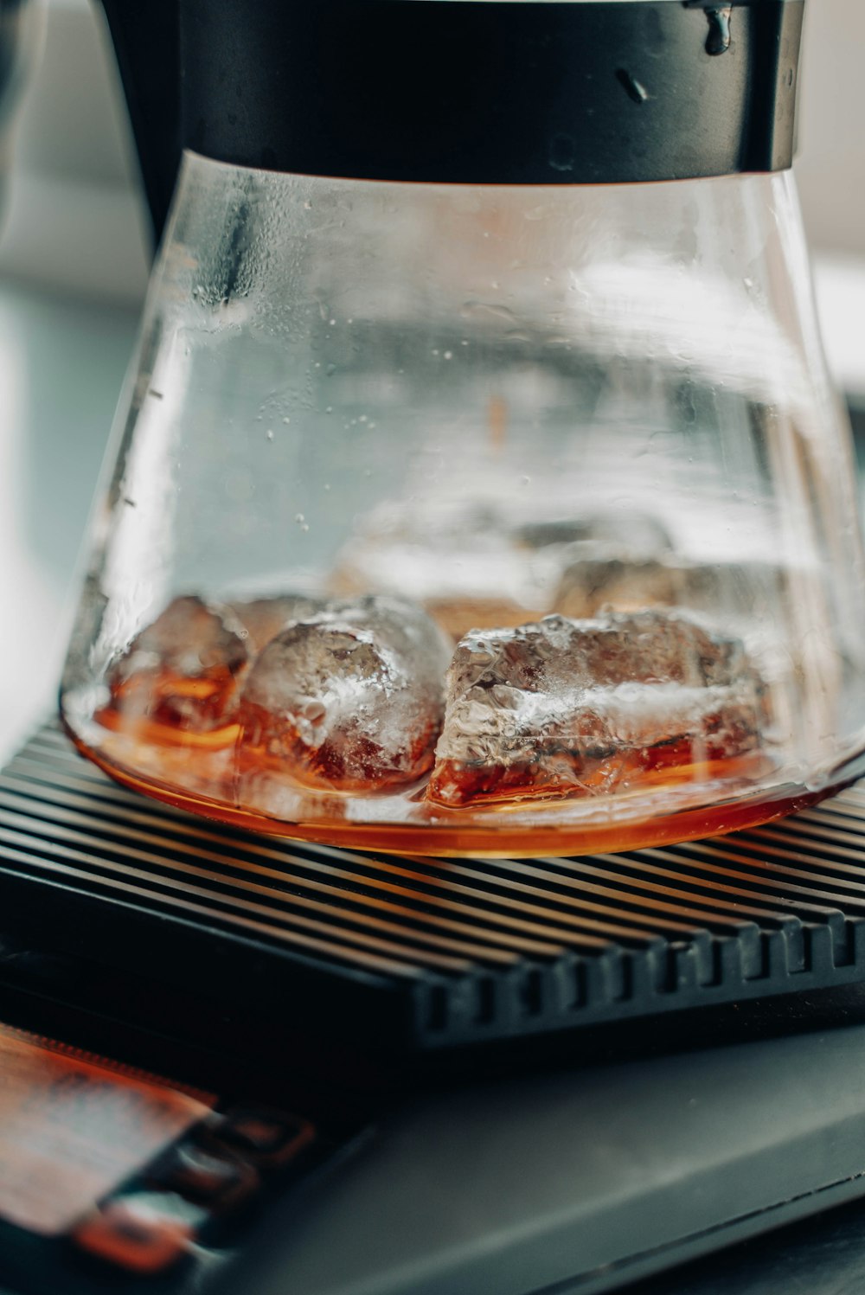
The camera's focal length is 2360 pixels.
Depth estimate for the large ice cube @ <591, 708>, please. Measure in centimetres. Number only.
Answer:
32.3
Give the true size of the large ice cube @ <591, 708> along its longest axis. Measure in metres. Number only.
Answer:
0.044
